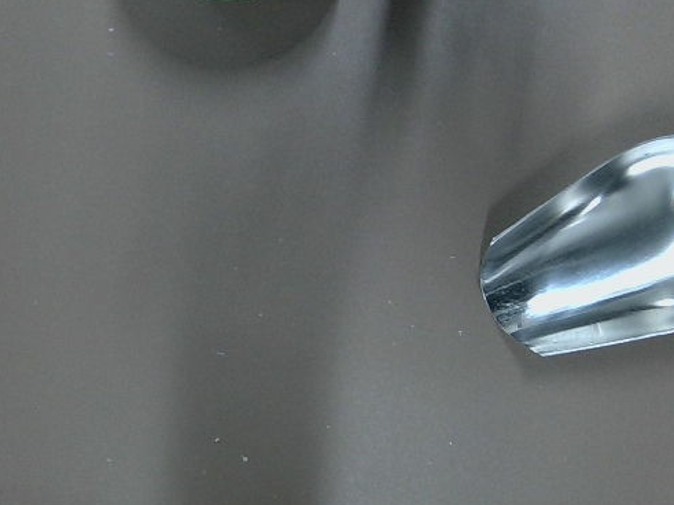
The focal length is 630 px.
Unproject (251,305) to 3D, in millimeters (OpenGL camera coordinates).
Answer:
(-49, -31, -368)

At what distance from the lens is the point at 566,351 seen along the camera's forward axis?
356 millimetres

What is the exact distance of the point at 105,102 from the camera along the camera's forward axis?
14.80 inches

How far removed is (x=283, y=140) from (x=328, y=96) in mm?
36

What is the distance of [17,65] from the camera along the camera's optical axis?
380 millimetres

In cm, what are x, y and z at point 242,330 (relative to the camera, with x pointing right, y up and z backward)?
(-5.5, -4.5, -36.8)

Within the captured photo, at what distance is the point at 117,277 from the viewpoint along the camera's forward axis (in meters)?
0.373

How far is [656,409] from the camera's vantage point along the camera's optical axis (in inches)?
13.89

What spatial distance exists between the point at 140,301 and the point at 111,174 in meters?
0.076

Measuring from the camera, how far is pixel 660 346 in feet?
1.159

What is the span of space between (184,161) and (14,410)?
0.582ft

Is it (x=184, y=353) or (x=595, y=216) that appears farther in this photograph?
(x=184, y=353)

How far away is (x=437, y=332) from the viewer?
14.21 inches

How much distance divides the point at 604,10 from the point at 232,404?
0.311 metres

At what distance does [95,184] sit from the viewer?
375 mm

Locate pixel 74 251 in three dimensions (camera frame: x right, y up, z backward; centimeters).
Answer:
(-15.3, 0.0, -37.5)

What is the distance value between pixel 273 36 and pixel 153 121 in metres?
0.086

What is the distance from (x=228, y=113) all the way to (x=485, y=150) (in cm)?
15.0

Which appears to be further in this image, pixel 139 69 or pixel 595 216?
pixel 139 69

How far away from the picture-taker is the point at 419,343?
36.2 cm

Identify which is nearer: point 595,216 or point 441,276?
point 595,216
